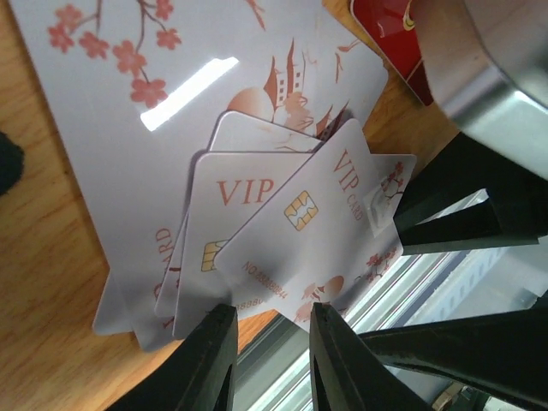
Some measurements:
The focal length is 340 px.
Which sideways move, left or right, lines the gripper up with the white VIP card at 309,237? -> Right.
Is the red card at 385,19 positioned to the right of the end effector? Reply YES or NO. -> YES.
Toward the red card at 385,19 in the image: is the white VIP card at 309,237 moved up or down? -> Up.
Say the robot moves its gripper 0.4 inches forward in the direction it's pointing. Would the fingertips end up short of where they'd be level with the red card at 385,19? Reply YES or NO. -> YES.
